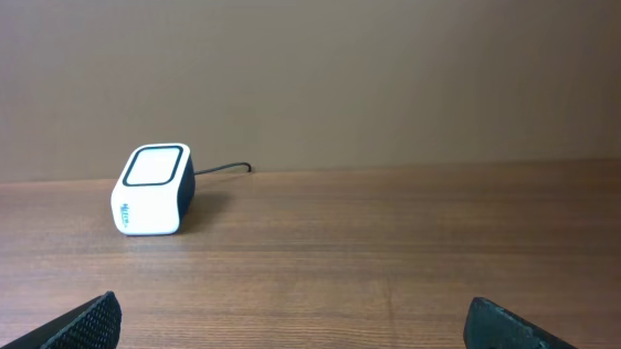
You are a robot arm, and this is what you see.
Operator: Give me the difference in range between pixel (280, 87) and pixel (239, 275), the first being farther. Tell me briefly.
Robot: Roughly 0.19 m farther from the camera.
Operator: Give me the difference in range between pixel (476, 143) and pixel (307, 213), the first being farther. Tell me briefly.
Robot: Roughly 0.11 m farther from the camera.
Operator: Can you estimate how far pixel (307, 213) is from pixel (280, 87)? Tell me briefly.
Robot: Best guess: 0.21 m.
